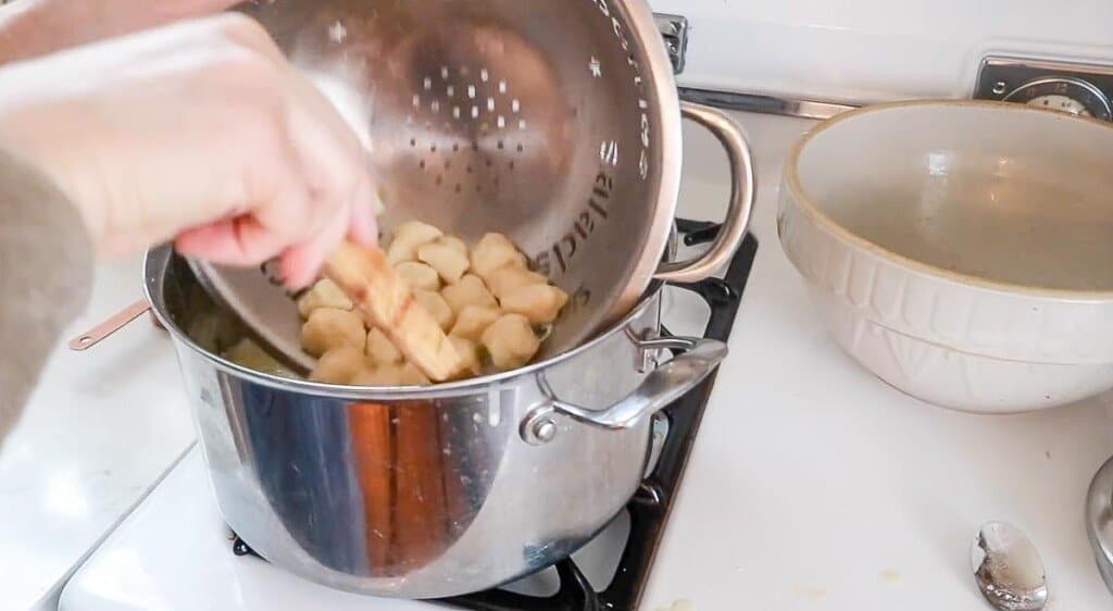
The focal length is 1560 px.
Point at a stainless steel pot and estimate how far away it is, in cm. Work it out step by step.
Location: (429, 453)
Opposite edges: (207, 458), (648, 453)
Size in the image = sqrt((648 - 207)^2 + (458 - 453)^2) = 441 px
Physical size ≈ 23.4 cm
Depth = focal length * physical size / size in the image = 1560 * 23.4 / 441 = 82.8 cm
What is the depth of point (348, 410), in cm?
78.4
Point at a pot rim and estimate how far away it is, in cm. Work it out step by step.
Location: (362, 391)
Opposite edges: (157, 316), (642, 312)
Size in the image = sqrt((642 - 157)^2 + (316 - 312)^2) = 485 px
Physical size ≈ 24.7 cm
Depth = focal length * physical size / size in the image = 1560 * 24.7 / 485 = 79.4 cm
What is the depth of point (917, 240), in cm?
112.3
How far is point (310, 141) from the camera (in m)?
0.696
